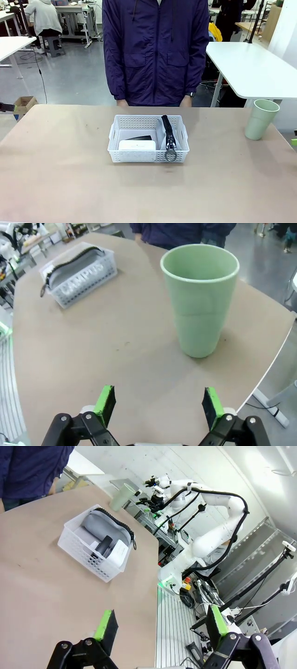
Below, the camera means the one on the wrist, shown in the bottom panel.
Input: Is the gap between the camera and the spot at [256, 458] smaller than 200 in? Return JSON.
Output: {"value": true}
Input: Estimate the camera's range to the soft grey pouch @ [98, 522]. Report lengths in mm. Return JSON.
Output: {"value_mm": 594}
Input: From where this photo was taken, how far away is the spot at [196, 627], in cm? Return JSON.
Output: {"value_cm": 75.0}
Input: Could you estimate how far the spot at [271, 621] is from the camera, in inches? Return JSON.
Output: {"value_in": 89.9}
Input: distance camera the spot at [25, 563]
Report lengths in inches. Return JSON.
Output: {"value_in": 12.7}
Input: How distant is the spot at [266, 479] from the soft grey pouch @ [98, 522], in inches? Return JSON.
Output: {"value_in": 124.8}
